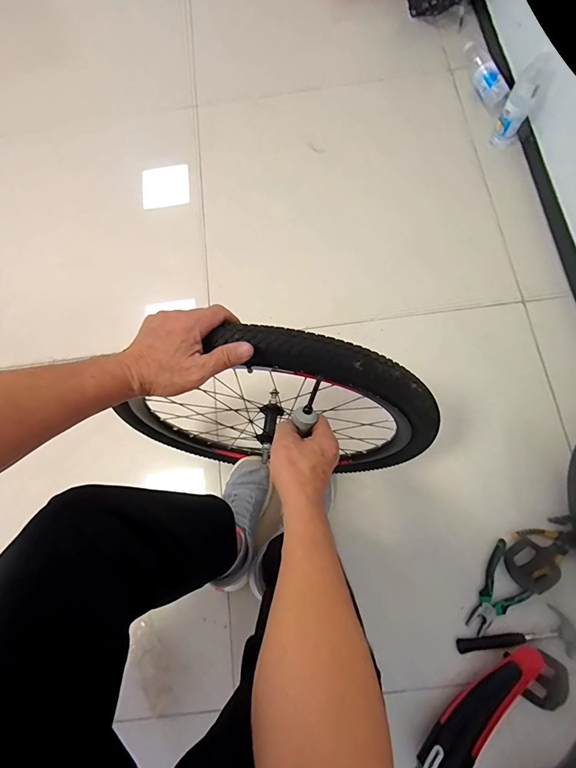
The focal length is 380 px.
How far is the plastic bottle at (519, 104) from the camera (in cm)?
95.2
